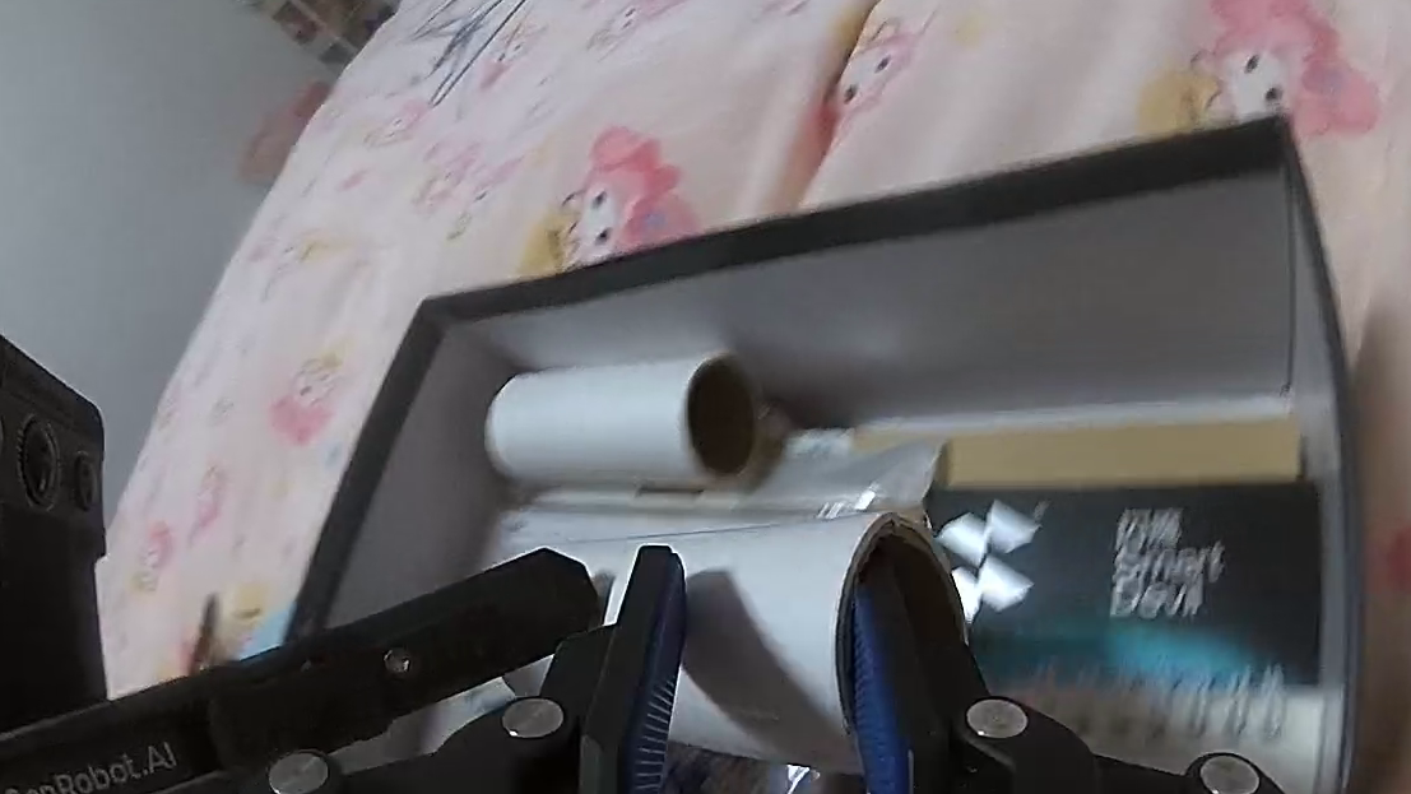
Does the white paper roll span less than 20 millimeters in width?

no

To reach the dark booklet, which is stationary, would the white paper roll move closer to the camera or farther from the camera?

closer

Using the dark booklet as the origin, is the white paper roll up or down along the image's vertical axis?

up

